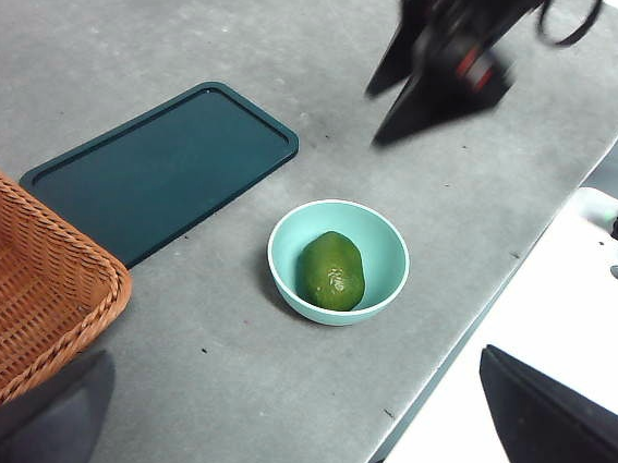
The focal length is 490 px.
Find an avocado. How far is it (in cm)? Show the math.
Location: (331, 270)
Opposite edges: (299, 271), (362, 271)
Apparent size = 362 − 299 = 63 px
Real size ≈ 5.6 cm
Distance = focal length × real size / apparent size = 490 × 5.6 / 63 = 43.6 cm
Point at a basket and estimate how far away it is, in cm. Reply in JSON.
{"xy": [19, 296], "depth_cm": 42.1}
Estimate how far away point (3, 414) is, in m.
0.09
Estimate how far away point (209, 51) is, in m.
0.68
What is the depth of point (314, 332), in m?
0.43
